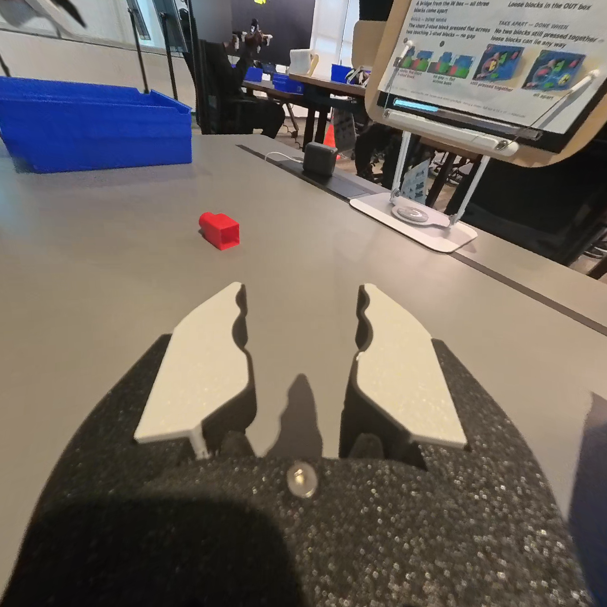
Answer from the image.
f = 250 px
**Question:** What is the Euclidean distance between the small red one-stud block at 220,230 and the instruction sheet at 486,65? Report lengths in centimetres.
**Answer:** I get 41.4 cm.

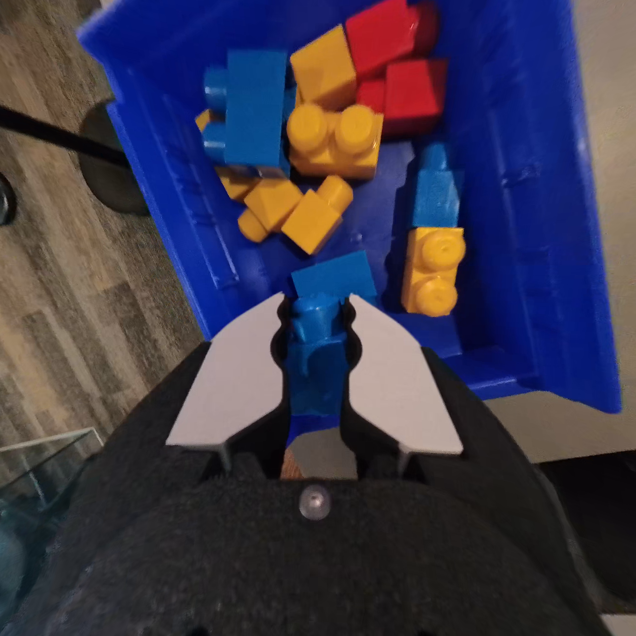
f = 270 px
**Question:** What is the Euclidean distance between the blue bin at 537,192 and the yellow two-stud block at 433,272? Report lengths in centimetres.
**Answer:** I get 6.9 cm.

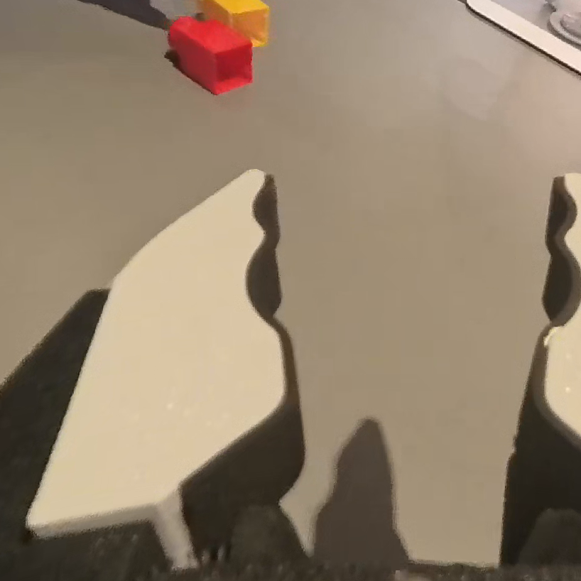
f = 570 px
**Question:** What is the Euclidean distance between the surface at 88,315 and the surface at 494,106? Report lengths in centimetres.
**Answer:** I get 39.5 cm.

